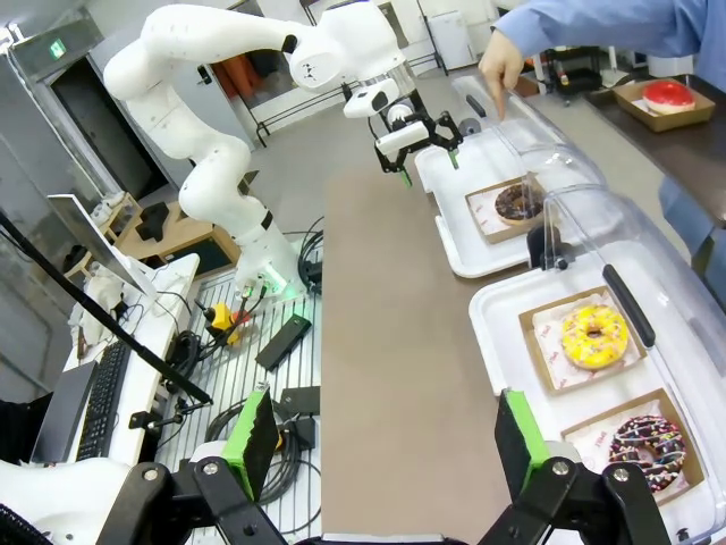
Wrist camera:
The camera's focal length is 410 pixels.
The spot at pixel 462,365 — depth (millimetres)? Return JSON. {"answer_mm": 565}
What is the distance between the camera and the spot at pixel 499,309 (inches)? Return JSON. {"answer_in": 23.0}
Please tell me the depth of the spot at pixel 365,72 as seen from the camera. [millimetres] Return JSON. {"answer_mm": 575}
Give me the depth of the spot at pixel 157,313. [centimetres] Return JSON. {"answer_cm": 109.5}
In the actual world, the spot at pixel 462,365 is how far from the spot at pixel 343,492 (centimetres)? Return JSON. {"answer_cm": 24.2}
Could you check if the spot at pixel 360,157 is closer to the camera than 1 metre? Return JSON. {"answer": false}
